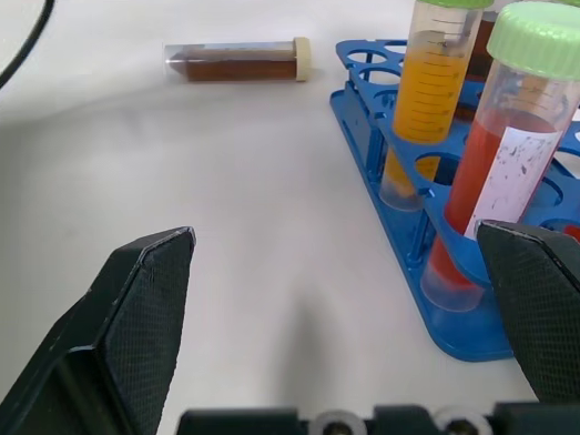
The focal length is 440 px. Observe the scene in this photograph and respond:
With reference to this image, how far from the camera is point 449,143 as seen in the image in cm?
20.6

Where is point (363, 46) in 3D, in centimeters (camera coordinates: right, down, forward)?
(5.2, -12.0, 31.0)

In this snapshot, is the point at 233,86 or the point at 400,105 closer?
the point at 400,105

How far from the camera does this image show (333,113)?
1.066 feet

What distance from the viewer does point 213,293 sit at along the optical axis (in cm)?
19.0

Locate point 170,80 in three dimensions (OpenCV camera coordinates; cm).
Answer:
(-9.7, -11.1, 36.0)

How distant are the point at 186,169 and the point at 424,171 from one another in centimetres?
13.7

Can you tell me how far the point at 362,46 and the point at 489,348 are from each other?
22.5 centimetres

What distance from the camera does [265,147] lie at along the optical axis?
28.6cm

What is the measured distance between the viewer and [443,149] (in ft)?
0.661

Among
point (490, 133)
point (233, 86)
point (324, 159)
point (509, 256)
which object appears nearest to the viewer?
point (509, 256)

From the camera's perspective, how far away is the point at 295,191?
0.251 m

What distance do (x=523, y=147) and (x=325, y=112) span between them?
0.210 meters

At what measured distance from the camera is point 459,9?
170 mm

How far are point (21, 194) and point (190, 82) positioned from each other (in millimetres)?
165

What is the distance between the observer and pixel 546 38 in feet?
0.364

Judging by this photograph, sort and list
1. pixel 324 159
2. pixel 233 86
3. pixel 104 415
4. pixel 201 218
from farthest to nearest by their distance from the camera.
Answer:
pixel 233 86
pixel 324 159
pixel 201 218
pixel 104 415

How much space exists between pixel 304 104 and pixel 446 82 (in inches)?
6.23

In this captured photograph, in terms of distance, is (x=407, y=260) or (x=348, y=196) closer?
(x=407, y=260)

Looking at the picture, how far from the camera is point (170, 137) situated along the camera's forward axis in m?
0.291

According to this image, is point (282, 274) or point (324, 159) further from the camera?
point (324, 159)

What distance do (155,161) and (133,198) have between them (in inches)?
1.43

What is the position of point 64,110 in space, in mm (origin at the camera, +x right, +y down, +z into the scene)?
(-159, -75, 313)
